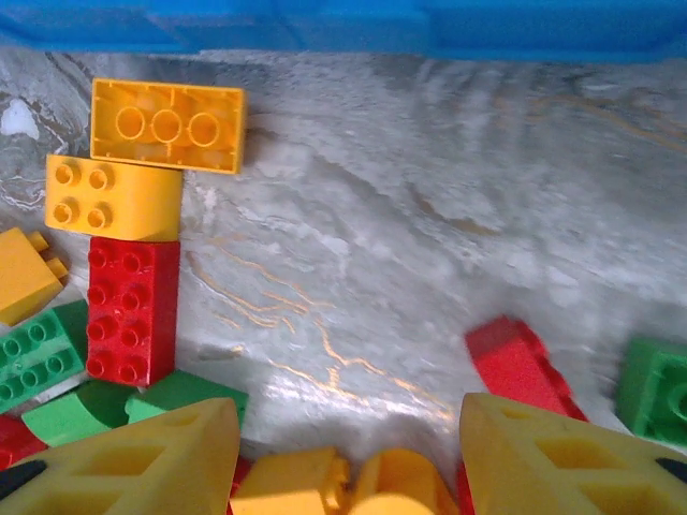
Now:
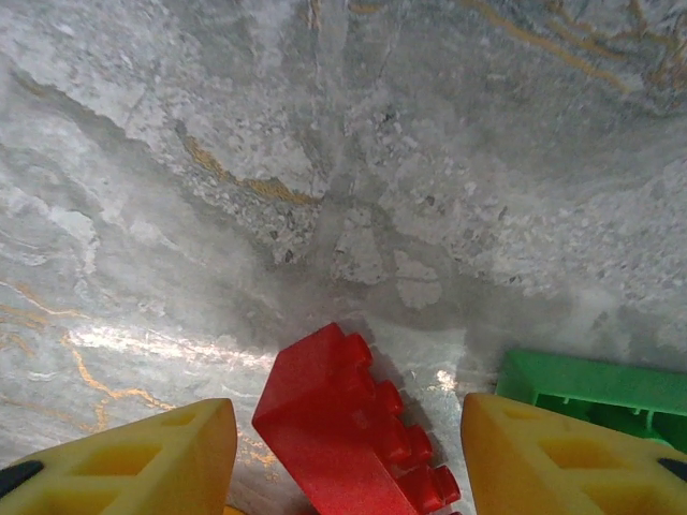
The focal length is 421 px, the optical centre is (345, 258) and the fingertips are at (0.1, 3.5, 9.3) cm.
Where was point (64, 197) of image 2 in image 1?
[333, 229]
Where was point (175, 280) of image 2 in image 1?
[397, 283]
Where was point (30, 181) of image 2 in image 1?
[313, 219]
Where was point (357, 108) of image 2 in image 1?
[525, 176]
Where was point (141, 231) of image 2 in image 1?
[379, 251]
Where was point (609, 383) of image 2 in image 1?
out of view
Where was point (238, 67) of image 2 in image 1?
[451, 151]
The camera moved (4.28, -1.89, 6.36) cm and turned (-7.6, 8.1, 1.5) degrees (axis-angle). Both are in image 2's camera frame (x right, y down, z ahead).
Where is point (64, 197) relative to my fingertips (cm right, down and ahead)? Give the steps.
Same point in image 1: (333, 229)
Lens distortion: small
With the camera's turn undone = (333, 229) rotated by (7.6, -8.1, -1.5) degrees = (270, 172)
Disparity in x = 270 - 64 = 206 px
Pixels from centre = 270 - 345 = -75 px
Depth = (focal length × move right - pixels from centre × move ahead) / disparity = (421 × 4.28 - (-75) × 6.36) / 206 = (1801.88 - (-477)) / 206 = 2278.88 / 206 = 11.1 cm
Right of the camera = (x - centre x) × depth / focal length = (64 - 345) × 11.1 / 421 = -7.4 cm
Down from the camera = (y - centre y) × depth / focal length = (197 - 258) × 11.1 / 421 = -1.6 cm
From the fingertips = (right, down, depth) - fingertips = (-7.4, -1.6, 11.1) - (0.1, 3.5, 9.3) = (-7.5, -5.1, 1.8) cm
Would closing now pinch that exact spot? no
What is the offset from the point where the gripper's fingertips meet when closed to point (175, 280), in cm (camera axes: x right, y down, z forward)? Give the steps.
Same point in image 1: (397, 283)
Lens distortion: small
With the camera's turn undone = (397, 283) rotated by (7.6, -8.1, -1.5) degrees = (337, 226)
Disparity in x = 337 - 175 = 162 px
Pixels from centre = 337 - 345 = -8 px
Depth = (focal length × move right - pixels from centre × move ahead) / disparity = (421 × 4.28 - (-8) × 6.36) / 162 = (1801.88 - (-50.88)) / 162 = 1852.76 / 162 = 11.4 cm
Right of the camera = (x - centre x) × depth / focal length = (175 - 345) × 11.4 / 421 = -4.6 cm
Down from the camera = (y - centre y) × depth / focal length = (280 - 258) × 11.4 / 421 = 0.6 cm
From the fingertips = (right, down, depth) - fingertips = (-4.6, 0.6, 11.4) - (0.1, 3.5, 9.3) = (-4.7, -2.9, 2.1) cm
Would closing now pinch that exact spot? no
